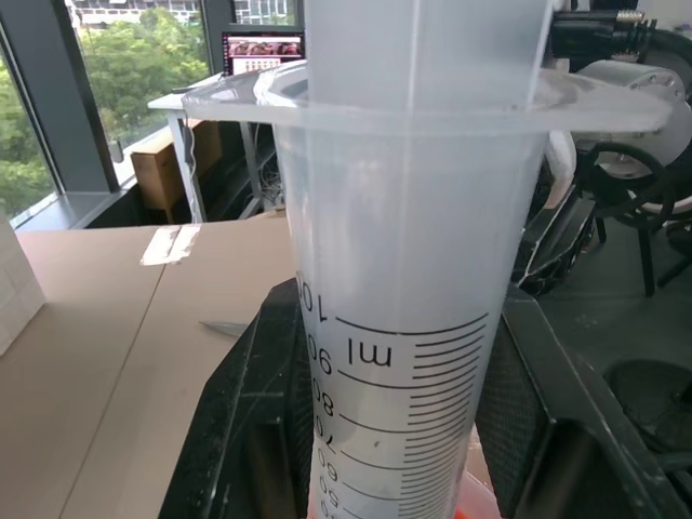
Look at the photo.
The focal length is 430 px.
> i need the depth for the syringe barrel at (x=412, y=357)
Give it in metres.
0.061 metres.
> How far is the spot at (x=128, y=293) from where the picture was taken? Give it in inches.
17.1 inches.
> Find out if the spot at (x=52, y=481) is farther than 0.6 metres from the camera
No.
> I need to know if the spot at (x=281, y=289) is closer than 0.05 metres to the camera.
No.
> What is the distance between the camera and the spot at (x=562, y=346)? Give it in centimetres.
6.4 centimetres.
